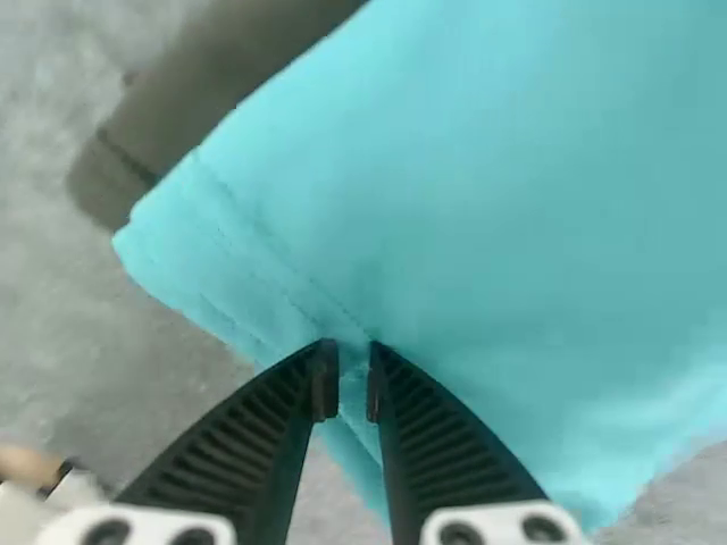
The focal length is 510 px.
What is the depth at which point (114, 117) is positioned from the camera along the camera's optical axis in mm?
115

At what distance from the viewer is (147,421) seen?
218mm

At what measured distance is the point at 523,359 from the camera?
0.125m

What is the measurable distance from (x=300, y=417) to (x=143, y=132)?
7.1 cm

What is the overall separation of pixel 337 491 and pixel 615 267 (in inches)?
6.76

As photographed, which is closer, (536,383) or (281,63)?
(281,63)

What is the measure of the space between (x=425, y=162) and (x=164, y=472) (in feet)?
0.253

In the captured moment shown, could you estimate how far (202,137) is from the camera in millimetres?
111

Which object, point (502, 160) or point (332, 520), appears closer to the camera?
point (502, 160)

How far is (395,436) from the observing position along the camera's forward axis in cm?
9.9

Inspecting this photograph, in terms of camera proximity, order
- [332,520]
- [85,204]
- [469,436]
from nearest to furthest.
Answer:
[469,436] < [85,204] < [332,520]

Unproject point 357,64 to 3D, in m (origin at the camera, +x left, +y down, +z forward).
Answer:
(0.004, -0.042, 0.103)

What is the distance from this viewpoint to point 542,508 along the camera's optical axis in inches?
3.06

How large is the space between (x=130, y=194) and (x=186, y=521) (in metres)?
0.078

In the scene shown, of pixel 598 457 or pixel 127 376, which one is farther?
pixel 127 376

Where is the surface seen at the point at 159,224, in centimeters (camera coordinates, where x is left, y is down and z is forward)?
(4.5, -1.0, 10.6)

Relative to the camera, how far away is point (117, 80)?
165mm

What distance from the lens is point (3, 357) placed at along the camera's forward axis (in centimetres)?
20.4

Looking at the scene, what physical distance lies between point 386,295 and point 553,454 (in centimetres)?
6.3

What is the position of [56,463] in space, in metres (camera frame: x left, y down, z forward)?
(0.141, 0.084, 0.226)

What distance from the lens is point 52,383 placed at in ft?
0.687

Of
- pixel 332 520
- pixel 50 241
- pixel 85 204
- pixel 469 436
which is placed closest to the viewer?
pixel 469 436
